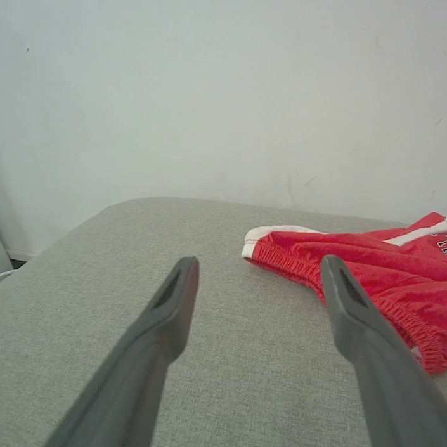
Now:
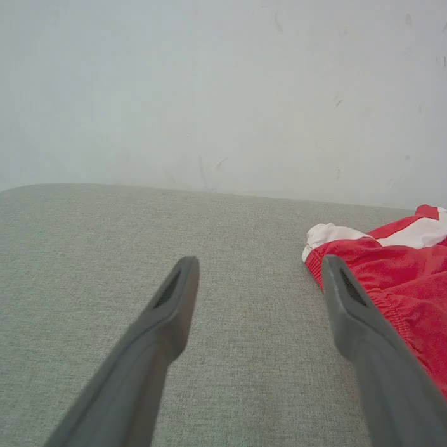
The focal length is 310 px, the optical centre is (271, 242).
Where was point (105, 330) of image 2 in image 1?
[217, 339]
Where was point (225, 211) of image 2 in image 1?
[318, 230]
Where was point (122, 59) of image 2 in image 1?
[227, 86]
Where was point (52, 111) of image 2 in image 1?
[164, 133]
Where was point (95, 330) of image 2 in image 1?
[208, 338]
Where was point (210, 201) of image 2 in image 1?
[303, 219]
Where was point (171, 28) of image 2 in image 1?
[273, 56]
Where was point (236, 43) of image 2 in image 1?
[334, 66]
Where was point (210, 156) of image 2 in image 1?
[299, 175]
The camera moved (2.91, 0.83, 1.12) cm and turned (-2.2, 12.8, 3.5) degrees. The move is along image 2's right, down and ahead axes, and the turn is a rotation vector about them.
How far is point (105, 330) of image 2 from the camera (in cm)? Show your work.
In image 1: (217, 339)
Lens distortion: small
With the camera's turn undone = (217, 339) rotated by (2.2, -12.8, -3.5) degrees = (149, 337)
Parallax in x = 149 - 105 = 44 px
Pixels from centre = 149 - 271 = -122 px
Depth = (focal length * move right - pixels from centre * move ahead) / parallax = (310 * 2.91 - (-122) * 1.12) / 44 = (902.1 - (-136.64)) / 44 = 1038.74 / 44 = 23.6 cm
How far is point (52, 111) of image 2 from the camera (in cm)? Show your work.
In image 1: (164, 133)
Lens distortion: too large to triangulate
Depth by eye ≈ 54.2 cm
